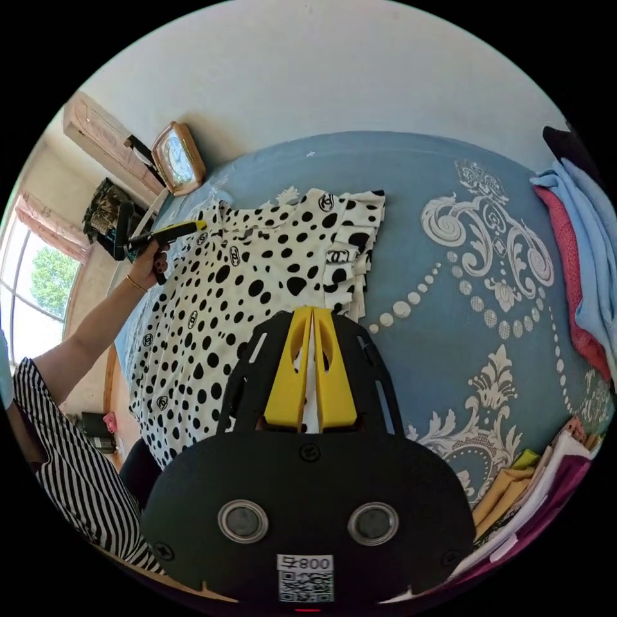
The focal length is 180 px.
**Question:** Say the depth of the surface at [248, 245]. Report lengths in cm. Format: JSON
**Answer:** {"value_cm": 34.4}

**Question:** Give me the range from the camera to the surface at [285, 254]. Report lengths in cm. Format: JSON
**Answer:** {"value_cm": 30.7}

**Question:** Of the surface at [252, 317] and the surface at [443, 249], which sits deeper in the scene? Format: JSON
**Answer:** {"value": "surface at [252, 317]"}

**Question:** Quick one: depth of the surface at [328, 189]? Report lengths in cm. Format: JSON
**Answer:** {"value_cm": 31.7}

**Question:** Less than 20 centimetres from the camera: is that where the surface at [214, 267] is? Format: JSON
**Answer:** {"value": false}

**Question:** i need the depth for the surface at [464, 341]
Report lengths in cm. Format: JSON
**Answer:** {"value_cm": 16.6}

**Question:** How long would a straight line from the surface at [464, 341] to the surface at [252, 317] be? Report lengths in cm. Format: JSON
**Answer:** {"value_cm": 31.0}

